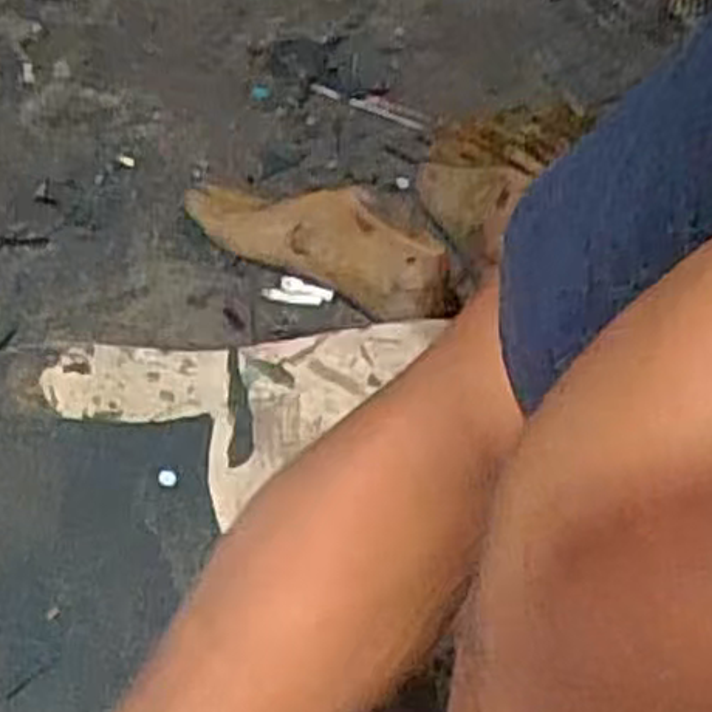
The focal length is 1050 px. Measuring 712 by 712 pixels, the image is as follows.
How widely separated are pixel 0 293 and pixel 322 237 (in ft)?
0.809

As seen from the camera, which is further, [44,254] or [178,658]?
[44,254]

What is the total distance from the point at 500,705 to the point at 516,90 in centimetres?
99.5

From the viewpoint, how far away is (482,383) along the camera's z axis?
1.167 ft

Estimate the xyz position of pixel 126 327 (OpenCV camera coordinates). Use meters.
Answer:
(-0.173, -0.022, 0.783)

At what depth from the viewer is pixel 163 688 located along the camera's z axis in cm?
33.3

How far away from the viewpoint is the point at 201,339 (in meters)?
0.785

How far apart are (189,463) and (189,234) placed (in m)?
0.237

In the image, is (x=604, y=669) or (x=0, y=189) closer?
(x=604, y=669)

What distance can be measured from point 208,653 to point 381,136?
0.768 meters

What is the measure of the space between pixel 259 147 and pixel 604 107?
0.373m

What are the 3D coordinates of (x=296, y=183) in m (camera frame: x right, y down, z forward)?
(-0.057, -0.153, 0.981)

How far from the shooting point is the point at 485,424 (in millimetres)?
354

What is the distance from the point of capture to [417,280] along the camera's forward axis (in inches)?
32.54

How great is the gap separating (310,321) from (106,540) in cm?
26.7

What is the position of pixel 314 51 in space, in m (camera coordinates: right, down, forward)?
(-0.049, -0.317, 1.170)

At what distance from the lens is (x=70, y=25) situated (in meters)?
1.050

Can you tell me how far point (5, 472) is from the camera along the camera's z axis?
63.0 centimetres

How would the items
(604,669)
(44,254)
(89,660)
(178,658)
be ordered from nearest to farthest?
(604,669)
(178,658)
(89,660)
(44,254)

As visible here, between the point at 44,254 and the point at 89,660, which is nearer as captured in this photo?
the point at 89,660

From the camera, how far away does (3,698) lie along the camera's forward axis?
0.550 meters

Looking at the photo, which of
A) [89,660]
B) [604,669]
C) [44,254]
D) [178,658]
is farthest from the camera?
[44,254]

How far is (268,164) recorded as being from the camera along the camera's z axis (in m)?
0.984
